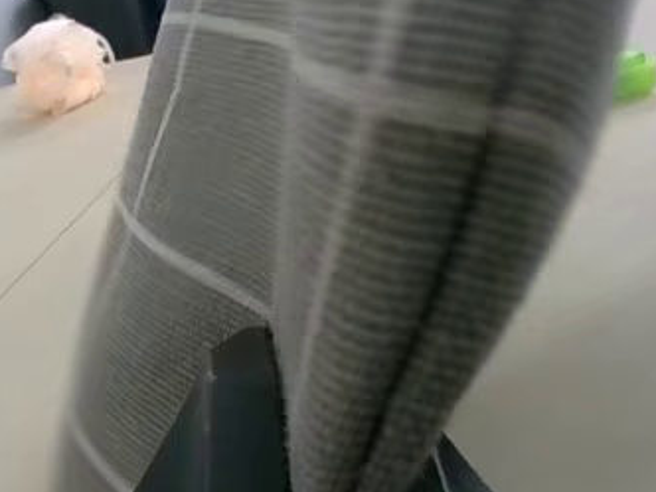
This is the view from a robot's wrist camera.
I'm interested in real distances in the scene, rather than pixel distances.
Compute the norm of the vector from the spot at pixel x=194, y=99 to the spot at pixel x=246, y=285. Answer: Around 4.0 cm.
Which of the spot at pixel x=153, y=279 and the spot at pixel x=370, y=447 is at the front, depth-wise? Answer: The spot at pixel x=370, y=447.
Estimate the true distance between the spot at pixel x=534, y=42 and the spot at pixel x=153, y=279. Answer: Around 6.7 cm.
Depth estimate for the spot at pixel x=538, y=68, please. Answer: Around 7.3 cm.
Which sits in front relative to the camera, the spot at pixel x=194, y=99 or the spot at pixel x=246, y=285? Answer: The spot at pixel x=246, y=285.
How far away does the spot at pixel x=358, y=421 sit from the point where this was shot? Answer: Around 6.1 cm.
